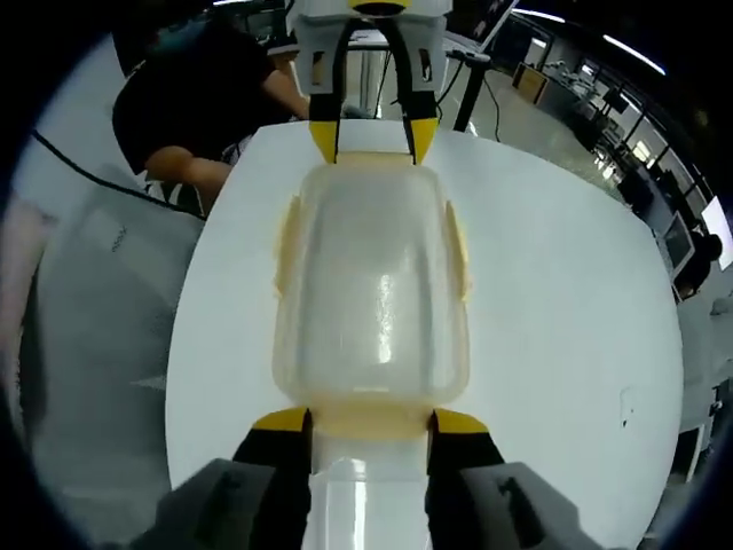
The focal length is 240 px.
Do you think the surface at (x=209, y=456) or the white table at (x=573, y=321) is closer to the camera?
surface at (x=209, y=456)
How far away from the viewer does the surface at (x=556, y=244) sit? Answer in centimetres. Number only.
25.1
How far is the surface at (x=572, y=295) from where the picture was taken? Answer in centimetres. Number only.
22.3
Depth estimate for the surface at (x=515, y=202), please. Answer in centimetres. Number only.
27.2
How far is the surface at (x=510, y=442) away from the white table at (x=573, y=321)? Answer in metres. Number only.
0.162
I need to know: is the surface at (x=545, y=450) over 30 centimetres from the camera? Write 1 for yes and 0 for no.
0
